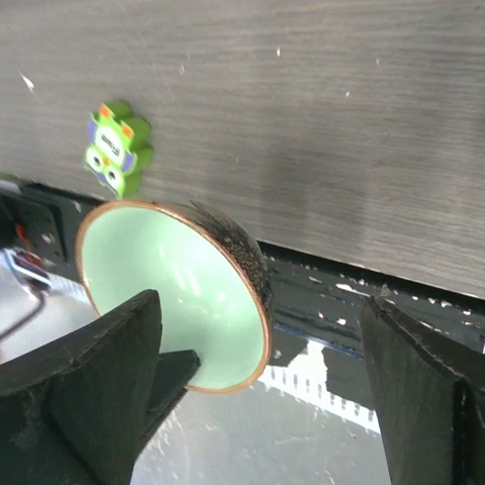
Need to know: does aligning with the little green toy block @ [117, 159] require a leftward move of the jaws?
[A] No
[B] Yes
B
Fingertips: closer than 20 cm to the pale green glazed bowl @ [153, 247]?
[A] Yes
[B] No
A
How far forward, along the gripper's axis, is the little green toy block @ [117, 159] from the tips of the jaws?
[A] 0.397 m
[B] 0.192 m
B
